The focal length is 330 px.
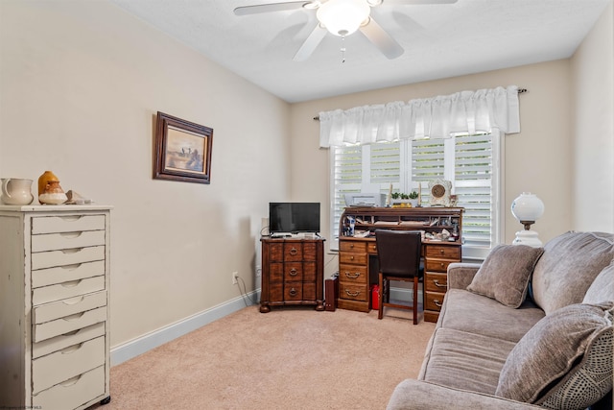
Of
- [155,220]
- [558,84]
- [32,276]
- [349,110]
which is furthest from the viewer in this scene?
[349,110]

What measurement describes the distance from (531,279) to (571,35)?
2.04 m

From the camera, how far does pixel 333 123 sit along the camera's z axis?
4.17m

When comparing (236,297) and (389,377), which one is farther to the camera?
(236,297)

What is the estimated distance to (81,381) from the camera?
179cm

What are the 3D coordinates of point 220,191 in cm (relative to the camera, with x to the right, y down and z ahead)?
(-87, -13, 333)

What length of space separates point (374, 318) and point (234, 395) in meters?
1.73

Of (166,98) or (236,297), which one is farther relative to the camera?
(236,297)

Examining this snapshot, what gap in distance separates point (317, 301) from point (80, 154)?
8.30 feet

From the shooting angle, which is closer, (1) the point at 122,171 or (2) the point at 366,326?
(1) the point at 122,171

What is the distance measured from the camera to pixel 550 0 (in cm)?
224

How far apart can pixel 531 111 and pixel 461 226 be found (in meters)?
1.31

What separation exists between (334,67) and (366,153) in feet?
3.75

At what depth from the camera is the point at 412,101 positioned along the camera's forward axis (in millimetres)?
3738

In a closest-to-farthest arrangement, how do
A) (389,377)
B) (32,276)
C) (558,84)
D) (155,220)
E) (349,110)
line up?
1. (32,276)
2. (389,377)
3. (155,220)
4. (558,84)
5. (349,110)

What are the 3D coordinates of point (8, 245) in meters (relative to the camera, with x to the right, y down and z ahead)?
(-1.47, 0.20, 1.65)

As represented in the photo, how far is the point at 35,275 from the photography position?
63.7 inches

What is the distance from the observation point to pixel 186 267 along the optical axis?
2.96 m

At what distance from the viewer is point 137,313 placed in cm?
253

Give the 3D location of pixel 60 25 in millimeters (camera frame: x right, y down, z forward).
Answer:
(-1508, -1099, 2049)

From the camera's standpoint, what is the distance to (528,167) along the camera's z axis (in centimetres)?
332

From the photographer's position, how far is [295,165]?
4.52 meters

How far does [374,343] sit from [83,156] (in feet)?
8.30
